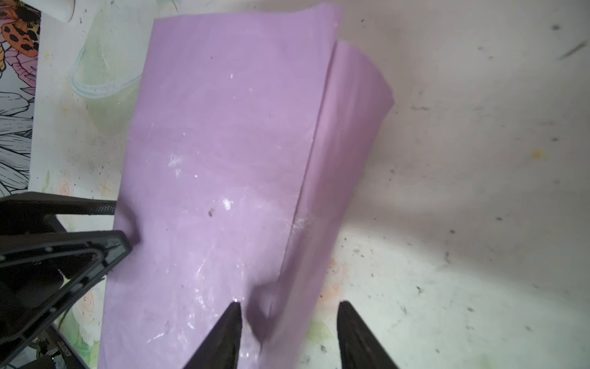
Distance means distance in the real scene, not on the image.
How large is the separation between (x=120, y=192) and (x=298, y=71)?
5.57 inches

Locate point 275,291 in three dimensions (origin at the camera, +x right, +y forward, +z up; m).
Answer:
(-0.006, 0.094, -0.041)

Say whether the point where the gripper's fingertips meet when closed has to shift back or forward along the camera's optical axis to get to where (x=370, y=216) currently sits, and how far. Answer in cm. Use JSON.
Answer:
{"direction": "forward", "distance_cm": 5.3}

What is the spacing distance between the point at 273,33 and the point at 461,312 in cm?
17.8

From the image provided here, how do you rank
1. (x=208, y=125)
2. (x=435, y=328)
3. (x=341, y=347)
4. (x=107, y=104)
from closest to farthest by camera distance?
(x=341, y=347) → (x=208, y=125) → (x=435, y=328) → (x=107, y=104)

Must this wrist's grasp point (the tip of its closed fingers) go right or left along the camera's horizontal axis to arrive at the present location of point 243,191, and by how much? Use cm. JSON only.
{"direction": "left", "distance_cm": 2.1}

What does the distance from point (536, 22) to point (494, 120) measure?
0.05m

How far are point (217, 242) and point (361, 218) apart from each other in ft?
0.33

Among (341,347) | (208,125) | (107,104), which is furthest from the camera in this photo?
(107,104)

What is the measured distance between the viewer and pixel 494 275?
11.9cm

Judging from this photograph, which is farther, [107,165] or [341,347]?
[107,165]

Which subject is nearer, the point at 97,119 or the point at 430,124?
the point at 430,124

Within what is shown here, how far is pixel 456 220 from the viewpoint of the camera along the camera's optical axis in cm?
12.6

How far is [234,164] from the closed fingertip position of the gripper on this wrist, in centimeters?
7.0

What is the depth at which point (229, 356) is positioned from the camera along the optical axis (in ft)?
0.24

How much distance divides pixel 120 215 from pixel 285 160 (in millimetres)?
128

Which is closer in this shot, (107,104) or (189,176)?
(189,176)

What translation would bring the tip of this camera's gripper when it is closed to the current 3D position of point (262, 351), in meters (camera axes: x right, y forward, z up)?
(-0.012, 0.002, -0.018)

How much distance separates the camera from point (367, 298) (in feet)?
0.49

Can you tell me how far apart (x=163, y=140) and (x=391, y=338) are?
191 mm

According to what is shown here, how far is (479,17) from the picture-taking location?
0.12 m

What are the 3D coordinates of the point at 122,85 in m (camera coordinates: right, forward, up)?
(-0.229, 0.283, 0.141)

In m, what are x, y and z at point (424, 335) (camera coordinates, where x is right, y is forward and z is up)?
(0.088, 0.134, -0.085)

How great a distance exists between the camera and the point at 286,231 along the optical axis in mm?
91

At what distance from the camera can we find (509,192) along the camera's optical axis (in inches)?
4.58

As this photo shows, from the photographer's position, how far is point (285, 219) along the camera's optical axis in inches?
3.60

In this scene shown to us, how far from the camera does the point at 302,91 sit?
0.285ft
